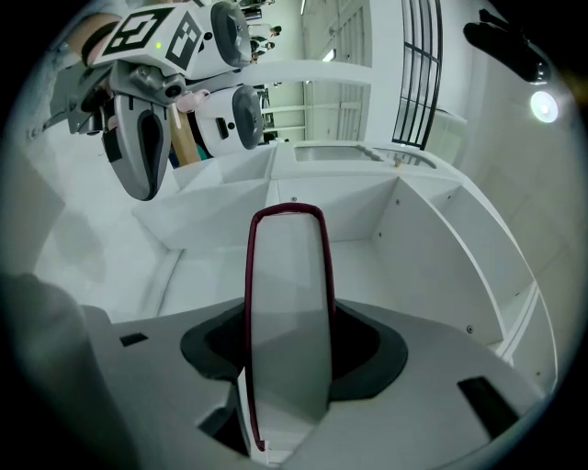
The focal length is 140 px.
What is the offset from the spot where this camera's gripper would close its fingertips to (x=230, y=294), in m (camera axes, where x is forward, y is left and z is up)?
(0.255, 0.175, -0.123)

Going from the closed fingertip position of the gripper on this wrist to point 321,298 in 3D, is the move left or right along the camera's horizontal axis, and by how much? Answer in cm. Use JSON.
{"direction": "right", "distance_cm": 2.5}

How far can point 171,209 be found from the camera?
1.049 ft

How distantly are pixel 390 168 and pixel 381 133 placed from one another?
1.925 metres

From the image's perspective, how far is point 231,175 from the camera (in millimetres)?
536

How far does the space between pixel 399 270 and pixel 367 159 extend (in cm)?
32.0

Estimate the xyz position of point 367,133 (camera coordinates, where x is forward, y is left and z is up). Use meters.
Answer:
(1.496, -0.986, 1.322)

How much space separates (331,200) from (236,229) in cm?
27.9

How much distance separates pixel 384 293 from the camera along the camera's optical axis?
1.076 feet

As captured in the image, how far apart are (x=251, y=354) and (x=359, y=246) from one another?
44.8 centimetres

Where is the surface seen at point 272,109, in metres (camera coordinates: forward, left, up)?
(4.211, 0.800, 4.638)

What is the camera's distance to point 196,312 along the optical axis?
0.064 m

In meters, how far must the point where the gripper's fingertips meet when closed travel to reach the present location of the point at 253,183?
0.266

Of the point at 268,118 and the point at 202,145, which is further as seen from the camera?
the point at 268,118

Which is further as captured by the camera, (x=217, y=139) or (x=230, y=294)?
(x=217, y=139)

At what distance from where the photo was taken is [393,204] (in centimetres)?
32.2

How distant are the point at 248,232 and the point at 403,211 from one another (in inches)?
16.72

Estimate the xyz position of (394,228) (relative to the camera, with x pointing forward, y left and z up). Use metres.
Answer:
(0.327, -0.270, 0.013)

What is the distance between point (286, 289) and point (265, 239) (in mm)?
40

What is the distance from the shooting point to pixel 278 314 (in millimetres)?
83

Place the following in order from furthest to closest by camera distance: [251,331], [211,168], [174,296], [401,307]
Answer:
1. [211,168]
2. [174,296]
3. [401,307]
4. [251,331]

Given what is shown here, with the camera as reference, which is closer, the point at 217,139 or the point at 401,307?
the point at 401,307

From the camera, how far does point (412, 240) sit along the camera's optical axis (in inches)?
10.31

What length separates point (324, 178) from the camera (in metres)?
0.295

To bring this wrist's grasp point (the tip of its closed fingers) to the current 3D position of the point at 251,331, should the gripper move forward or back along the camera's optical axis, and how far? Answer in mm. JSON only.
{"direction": "back", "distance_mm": 29}

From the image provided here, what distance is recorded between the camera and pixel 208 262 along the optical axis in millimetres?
443

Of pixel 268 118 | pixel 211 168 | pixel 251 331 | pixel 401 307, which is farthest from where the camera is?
pixel 268 118
